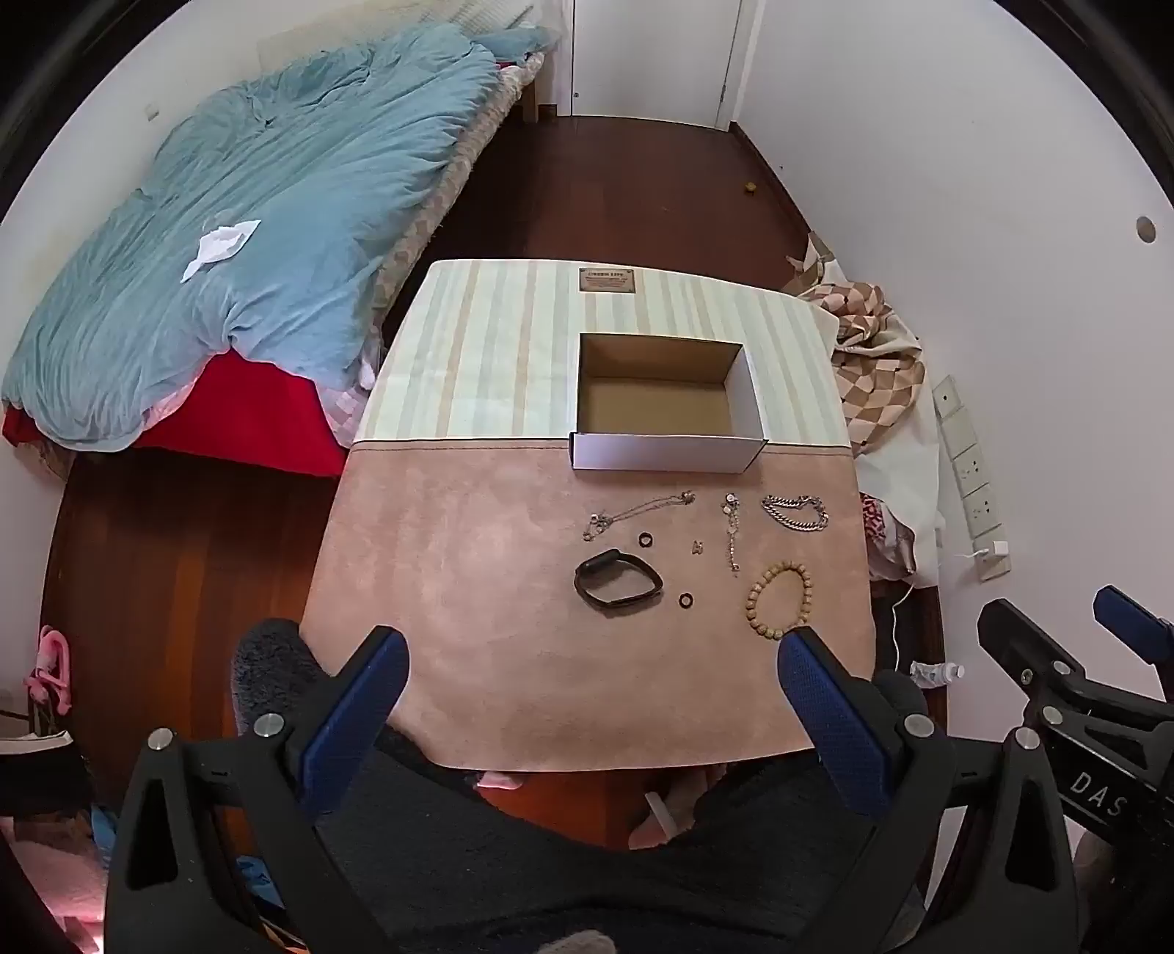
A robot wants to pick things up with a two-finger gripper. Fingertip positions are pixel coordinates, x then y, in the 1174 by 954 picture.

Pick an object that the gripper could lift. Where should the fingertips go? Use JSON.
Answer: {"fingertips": [[668, 431], [692, 476]]}

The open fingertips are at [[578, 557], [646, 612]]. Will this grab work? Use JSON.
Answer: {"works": true}

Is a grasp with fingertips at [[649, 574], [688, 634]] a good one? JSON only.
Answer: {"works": false, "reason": "finger_hits_object"}

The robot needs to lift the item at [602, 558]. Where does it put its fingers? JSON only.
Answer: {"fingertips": [[605, 545], [629, 615]]}

